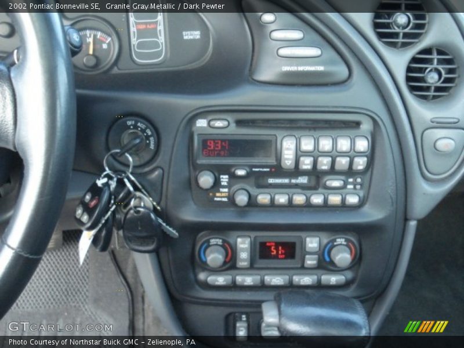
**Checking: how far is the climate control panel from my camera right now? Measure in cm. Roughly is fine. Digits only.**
99

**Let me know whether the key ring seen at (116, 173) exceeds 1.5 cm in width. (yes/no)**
yes

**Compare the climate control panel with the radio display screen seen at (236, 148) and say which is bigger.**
climate control panel

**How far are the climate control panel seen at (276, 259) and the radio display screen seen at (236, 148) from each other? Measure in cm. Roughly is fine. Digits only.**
13

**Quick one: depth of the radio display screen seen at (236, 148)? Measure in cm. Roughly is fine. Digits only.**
94

